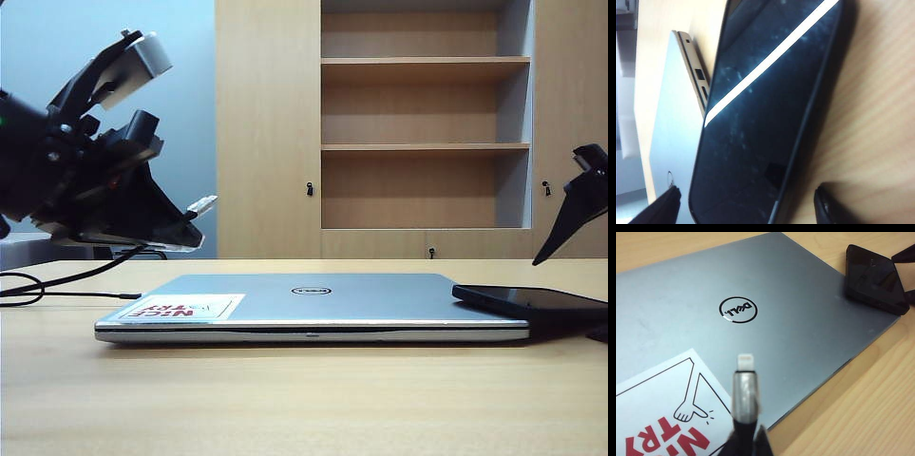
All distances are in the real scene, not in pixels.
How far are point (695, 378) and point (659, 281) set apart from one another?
0.131m

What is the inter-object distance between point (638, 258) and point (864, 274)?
304 millimetres

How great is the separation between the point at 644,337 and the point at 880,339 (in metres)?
0.254

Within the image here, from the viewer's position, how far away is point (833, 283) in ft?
0.964

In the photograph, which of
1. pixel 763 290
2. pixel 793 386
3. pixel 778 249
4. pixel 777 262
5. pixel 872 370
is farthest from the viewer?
pixel 778 249

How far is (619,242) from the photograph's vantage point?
324mm

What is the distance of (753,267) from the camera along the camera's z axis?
292mm

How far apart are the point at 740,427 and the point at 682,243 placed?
0.335 meters

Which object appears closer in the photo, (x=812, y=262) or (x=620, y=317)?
(x=620, y=317)

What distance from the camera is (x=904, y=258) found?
0.914ft

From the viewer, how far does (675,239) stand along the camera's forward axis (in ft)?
1.138

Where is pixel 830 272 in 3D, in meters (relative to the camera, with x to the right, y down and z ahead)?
(0.090, -0.099, 0.310)

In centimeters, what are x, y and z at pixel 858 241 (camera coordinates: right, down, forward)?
(17.9, -19.6, 42.8)

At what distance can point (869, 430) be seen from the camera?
197 millimetres

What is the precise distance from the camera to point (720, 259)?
292mm

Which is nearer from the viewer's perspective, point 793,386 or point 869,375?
point 793,386

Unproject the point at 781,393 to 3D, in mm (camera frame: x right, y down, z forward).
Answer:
(13, 41, 188)

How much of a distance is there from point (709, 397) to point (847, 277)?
8.86 inches

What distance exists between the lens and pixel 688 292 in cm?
24.6

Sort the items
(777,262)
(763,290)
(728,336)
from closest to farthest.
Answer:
(728,336), (763,290), (777,262)

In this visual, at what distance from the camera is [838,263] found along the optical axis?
0.368 meters

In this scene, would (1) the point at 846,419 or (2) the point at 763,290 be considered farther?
(2) the point at 763,290

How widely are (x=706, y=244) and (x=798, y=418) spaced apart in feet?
0.960
